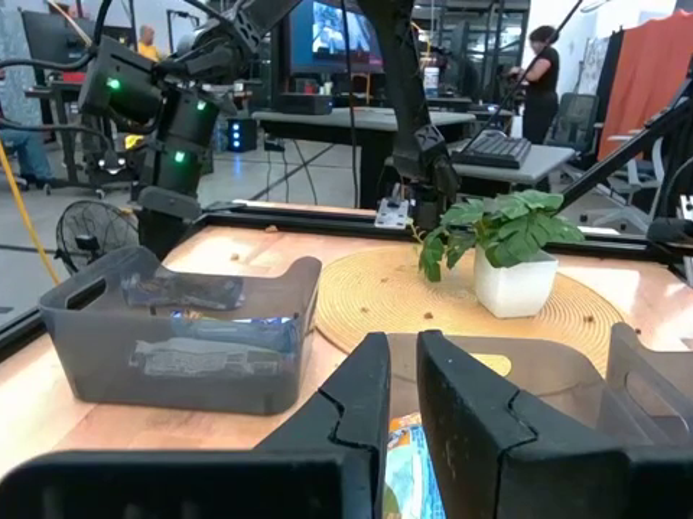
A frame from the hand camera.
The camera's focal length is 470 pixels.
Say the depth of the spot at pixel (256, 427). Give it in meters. 0.345 m
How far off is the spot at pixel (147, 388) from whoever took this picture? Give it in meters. 0.352 m
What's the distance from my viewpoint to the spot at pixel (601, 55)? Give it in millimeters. 4001 mm
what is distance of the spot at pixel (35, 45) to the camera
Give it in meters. 3.893 m
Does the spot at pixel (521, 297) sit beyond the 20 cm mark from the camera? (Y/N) Y
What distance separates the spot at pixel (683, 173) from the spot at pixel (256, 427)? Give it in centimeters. 69.5 cm
